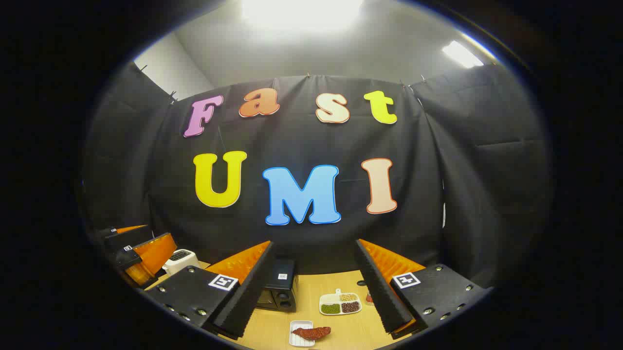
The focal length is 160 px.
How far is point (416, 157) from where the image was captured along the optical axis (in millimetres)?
690

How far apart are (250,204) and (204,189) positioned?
263 millimetres

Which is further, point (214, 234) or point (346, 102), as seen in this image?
point (346, 102)

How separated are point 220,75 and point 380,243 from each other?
8.379 ft

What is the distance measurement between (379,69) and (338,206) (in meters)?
1.507

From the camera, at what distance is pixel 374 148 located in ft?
2.368

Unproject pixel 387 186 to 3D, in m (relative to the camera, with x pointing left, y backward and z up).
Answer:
(-0.369, -0.692, -0.046)

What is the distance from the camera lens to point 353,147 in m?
0.713

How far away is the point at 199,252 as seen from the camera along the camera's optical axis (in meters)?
0.581

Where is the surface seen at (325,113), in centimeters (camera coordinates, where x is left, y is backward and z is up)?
(-7.0, -73.7, 38.2)

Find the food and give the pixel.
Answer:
(311, 332)

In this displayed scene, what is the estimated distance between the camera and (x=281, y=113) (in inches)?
28.09

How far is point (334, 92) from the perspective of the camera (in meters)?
0.774

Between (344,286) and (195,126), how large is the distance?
47.29 inches

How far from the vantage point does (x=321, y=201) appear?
26.58 inches

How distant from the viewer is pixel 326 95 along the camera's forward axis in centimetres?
76.1
